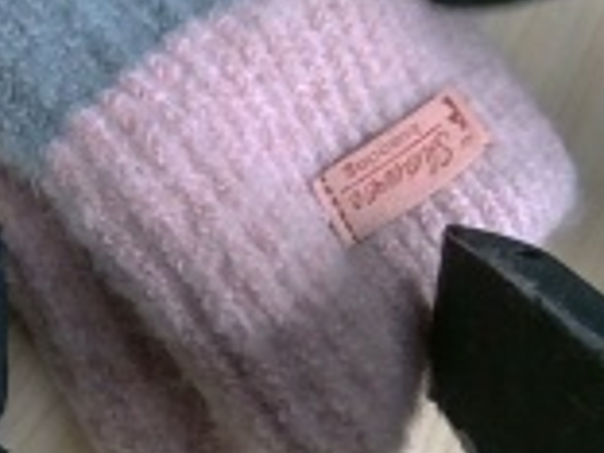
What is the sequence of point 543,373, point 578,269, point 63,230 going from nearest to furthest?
point 543,373, point 63,230, point 578,269

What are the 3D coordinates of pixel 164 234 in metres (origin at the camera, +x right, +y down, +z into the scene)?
(-0.017, 0.001, 0.102)

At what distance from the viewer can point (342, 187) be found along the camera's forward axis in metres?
0.116

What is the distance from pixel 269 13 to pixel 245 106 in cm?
1.5

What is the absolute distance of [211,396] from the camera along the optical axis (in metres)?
0.106

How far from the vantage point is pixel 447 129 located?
12.6 centimetres

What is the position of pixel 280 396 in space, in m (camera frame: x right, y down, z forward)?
(-0.003, 0.021, 0.106)

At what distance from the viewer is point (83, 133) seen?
10.1cm

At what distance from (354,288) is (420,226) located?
13mm

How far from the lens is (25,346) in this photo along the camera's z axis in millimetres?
108

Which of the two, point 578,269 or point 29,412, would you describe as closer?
point 29,412

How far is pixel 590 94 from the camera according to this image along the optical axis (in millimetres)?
230

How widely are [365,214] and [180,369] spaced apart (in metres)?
0.032

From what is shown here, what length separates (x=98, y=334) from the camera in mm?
105

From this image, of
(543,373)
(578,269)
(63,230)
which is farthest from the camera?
(578,269)

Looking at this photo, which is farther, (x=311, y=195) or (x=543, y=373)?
(x=311, y=195)

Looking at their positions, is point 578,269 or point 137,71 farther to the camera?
point 578,269

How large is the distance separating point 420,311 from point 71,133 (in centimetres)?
4.7

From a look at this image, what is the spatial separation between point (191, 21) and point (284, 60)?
14 millimetres

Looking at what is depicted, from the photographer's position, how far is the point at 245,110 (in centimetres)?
11.2

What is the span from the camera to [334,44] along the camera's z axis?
4.75 inches

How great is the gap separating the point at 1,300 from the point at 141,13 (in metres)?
0.045

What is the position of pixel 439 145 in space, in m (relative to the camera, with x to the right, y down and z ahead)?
(0.019, -0.012, 0.125)
